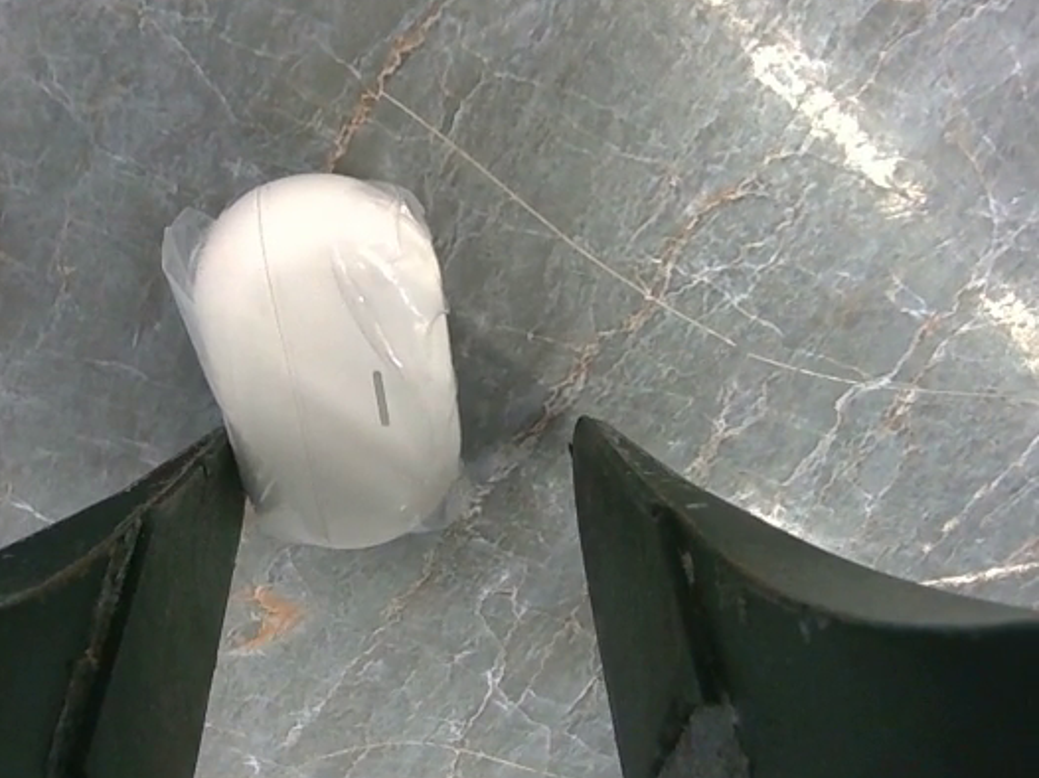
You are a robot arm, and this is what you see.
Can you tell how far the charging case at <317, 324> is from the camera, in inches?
4.7 inches
